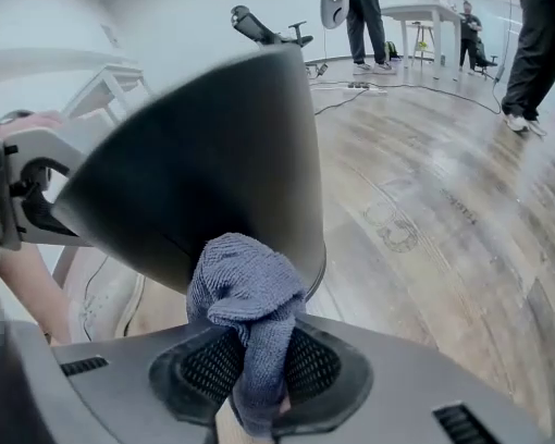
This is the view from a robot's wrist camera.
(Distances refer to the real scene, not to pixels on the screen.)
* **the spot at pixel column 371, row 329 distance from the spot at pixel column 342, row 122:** 63.7 centimetres.
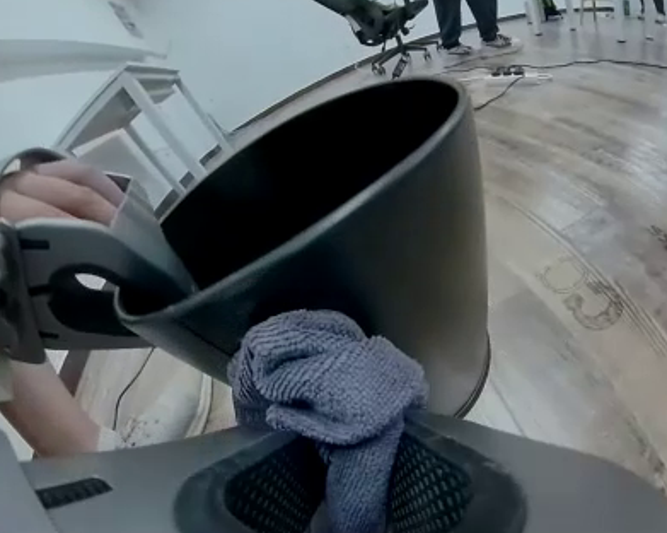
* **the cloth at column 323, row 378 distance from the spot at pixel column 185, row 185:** 235.9 centimetres.
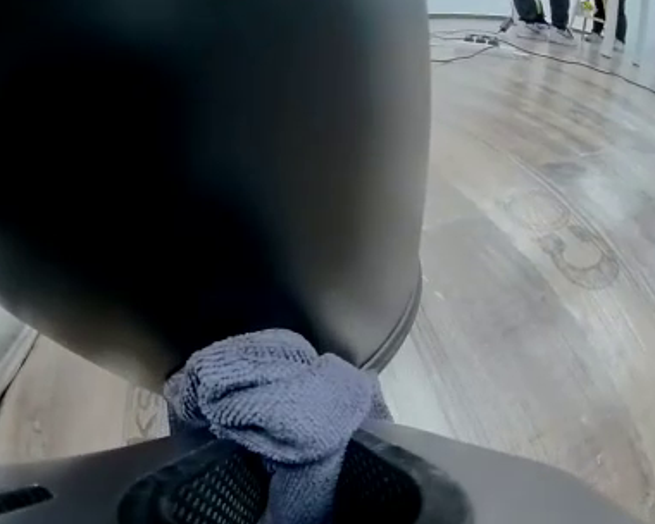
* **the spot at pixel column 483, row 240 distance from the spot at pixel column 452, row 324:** 7.6 centimetres.
